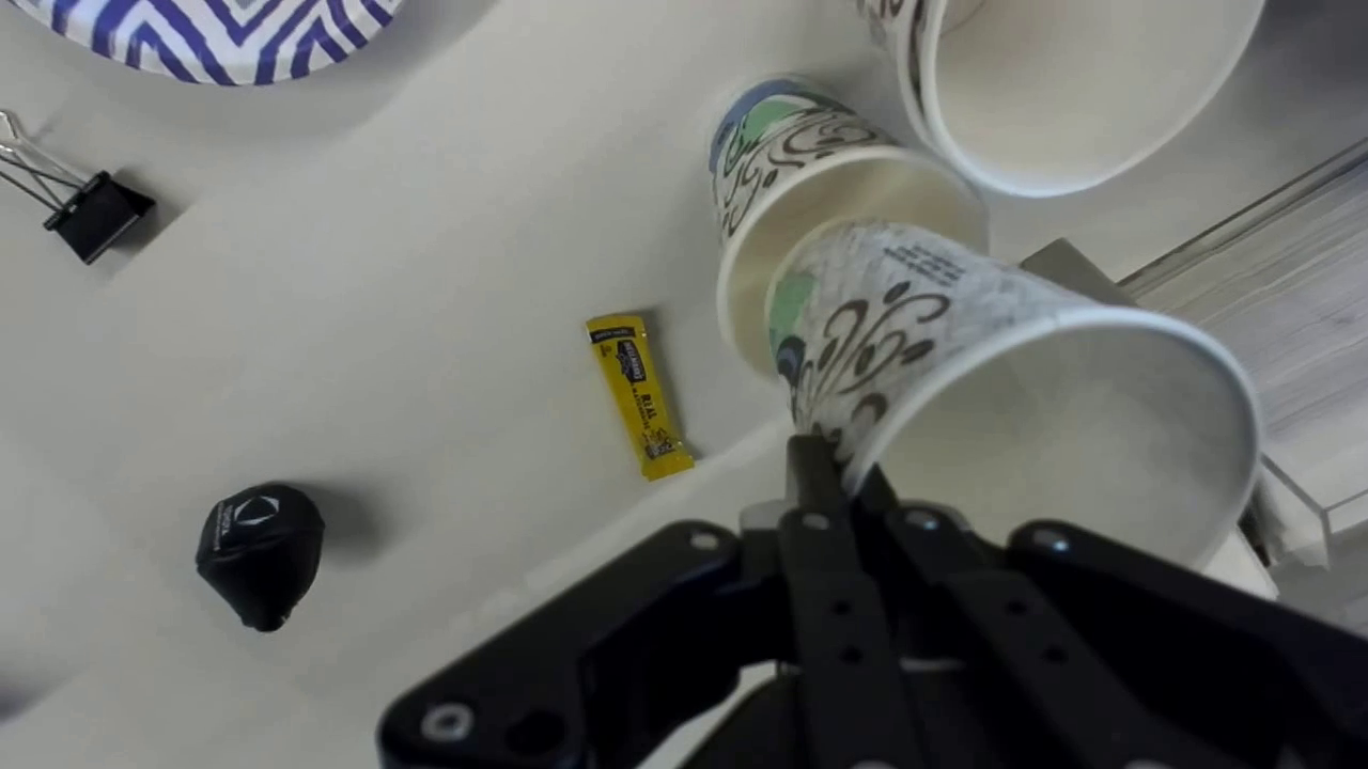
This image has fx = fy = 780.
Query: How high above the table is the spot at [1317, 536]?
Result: 15.3 cm.
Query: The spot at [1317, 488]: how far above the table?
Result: 14.0 cm.
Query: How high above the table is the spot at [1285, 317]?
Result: 6.4 cm.
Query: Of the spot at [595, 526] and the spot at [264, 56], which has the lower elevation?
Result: The spot at [595, 526].
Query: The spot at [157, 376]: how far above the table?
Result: 0.0 cm.
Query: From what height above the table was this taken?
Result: 31.5 cm.
